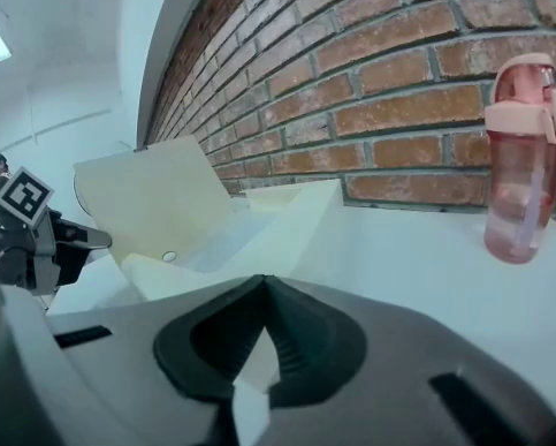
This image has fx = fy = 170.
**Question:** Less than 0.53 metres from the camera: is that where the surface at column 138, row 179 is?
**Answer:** yep

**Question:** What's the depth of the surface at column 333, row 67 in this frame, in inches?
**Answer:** 8.3 inches

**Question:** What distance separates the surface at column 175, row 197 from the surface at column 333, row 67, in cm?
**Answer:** 41.0 centimetres

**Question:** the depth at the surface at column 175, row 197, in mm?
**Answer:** 350 millimetres

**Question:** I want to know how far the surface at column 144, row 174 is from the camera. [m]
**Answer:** 0.299 metres

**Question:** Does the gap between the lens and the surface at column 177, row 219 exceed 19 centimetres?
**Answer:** yep

